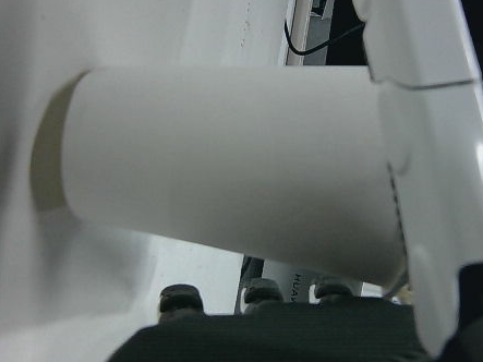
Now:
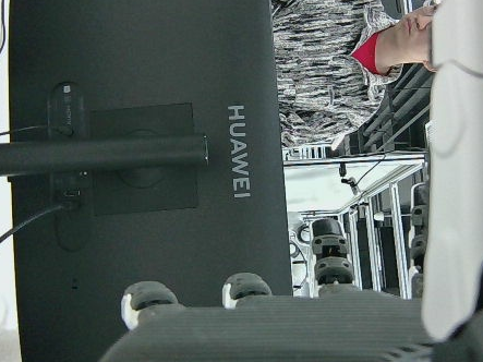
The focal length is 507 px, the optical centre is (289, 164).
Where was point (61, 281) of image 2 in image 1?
hidden
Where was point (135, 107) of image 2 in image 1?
out of view
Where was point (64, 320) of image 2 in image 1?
hidden
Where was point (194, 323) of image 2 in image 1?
on the gripper
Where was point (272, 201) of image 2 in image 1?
out of view
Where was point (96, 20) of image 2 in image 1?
out of view
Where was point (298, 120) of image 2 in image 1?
out of view
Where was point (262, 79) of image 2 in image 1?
out of view
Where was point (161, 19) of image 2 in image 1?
out of view
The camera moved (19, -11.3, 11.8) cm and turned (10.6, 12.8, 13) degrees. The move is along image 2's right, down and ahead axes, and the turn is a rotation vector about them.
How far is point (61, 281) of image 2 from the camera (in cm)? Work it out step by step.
In image 1: hidden, so can't triangulate
Estimated depth ≈ 57.4 cm
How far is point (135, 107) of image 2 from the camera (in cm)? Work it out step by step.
In image 1: out of view, so can't triangulate
Estimated depth ≈ 58.3 cm
